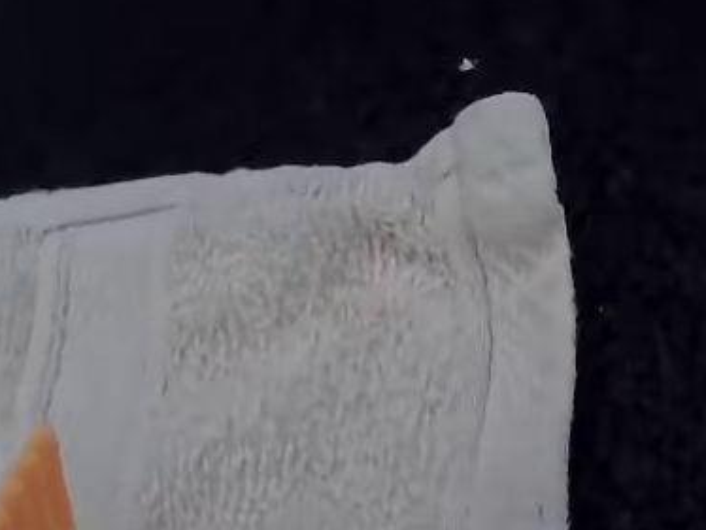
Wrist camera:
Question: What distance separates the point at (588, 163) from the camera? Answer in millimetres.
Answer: Its depth is about 160 millimetres.

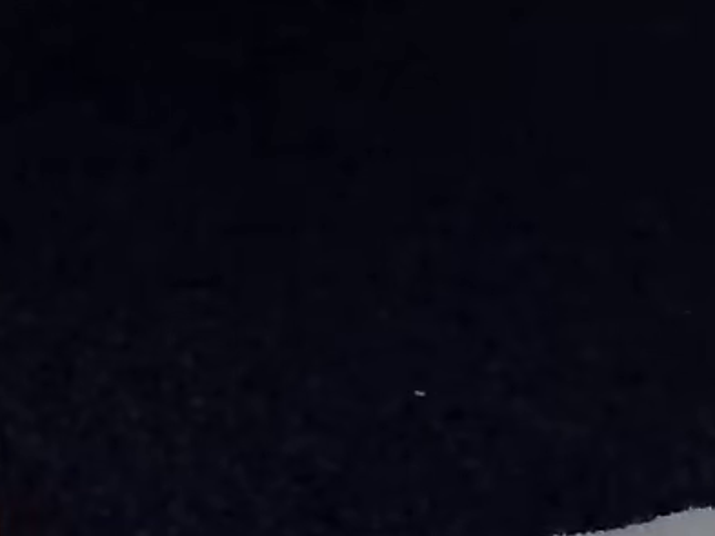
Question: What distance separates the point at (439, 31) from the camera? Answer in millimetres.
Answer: Its depth is about 335 millimetres.

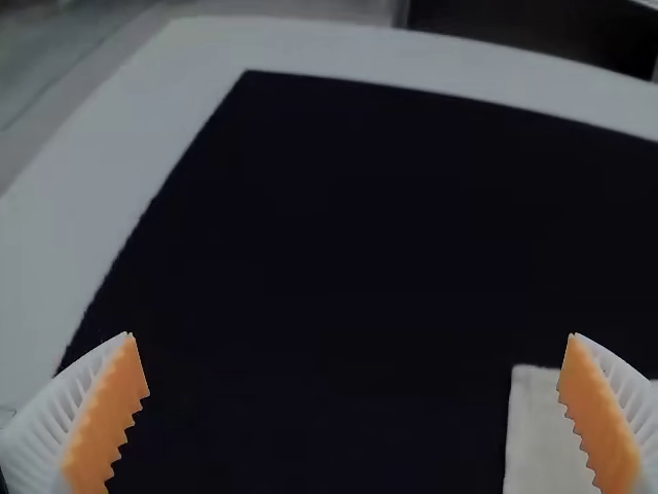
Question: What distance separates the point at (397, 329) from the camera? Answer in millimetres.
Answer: Its depth is about 418 millimetres.

